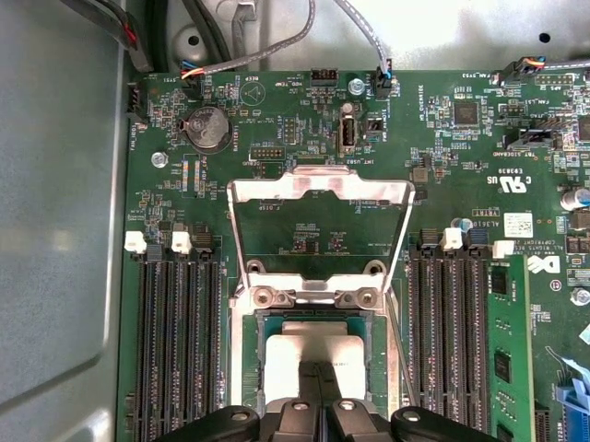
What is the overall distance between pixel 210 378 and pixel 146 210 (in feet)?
0.275

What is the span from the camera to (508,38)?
189 mm

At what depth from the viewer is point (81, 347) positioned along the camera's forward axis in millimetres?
145

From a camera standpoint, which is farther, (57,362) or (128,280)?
(128,280)

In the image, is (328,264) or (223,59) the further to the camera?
(223,59)

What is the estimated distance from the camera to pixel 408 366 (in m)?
0.162

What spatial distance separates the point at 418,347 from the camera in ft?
0.531

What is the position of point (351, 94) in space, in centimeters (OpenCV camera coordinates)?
(2.7, -6.3, 17.5)

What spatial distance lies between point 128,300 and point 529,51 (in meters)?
0.237

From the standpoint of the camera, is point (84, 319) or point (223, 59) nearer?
point (84, 319)

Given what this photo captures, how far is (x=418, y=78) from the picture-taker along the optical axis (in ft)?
0.574

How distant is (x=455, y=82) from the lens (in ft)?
0.571

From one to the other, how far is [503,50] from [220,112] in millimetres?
150

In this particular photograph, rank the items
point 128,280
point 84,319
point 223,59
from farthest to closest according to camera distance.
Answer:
point 223,59, point 128,280, point 84,319

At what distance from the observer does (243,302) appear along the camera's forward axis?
16.6 centimetres

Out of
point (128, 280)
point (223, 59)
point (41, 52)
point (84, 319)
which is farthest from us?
point (223, 59)

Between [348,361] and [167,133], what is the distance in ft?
0.445

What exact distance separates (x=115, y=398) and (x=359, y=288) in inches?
4.87

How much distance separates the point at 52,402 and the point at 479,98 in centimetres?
21.9

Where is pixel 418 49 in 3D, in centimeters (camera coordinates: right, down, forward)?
(6.5, -9.3, 19.0)

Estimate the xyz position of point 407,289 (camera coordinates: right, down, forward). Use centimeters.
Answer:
(5.1, 2.9, 16.5)

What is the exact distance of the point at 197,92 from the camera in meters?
0.176

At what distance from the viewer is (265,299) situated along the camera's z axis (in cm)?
16.3
